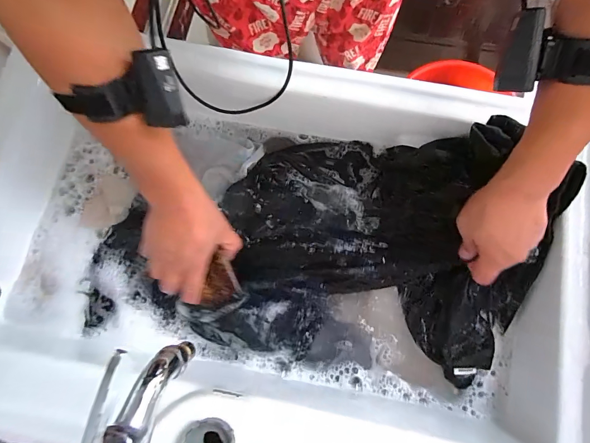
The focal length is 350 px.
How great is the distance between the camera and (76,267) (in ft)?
1.759

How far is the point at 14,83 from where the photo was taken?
0.507 meters

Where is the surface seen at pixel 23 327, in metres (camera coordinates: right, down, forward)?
(-0.347, 0.134, 0.497)

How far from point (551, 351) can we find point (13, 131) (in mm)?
743

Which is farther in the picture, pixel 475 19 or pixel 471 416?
pixel 475 19

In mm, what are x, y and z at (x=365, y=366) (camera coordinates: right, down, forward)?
(99, 196, 483)

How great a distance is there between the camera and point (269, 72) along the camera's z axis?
59.3 centimetres

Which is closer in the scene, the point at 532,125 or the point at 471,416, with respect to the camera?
the point at 532,125

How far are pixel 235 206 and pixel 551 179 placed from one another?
409 millimetres

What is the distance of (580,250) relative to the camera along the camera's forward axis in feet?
1.275

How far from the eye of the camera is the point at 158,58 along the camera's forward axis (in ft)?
1.054

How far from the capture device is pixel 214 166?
57.6 centimetres

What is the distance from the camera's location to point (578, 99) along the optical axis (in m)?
0.274

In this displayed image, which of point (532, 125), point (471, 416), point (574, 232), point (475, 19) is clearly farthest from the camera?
point (475, 19)

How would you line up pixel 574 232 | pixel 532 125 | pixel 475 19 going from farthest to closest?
pixel 475 19 → pixel 574 232 → pixel 532 125

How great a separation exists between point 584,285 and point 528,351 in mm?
108

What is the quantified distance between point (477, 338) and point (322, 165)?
32.4 centimetres

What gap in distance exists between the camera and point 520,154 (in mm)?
322

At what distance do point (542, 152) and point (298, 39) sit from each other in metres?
0.485

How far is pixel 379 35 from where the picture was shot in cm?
62.6

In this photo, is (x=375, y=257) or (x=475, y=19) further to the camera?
(x=475, y=19)

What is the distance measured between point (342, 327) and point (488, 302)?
20.4 centimetres

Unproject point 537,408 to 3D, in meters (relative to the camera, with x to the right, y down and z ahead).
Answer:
(0.284, 0.217, 0.395)
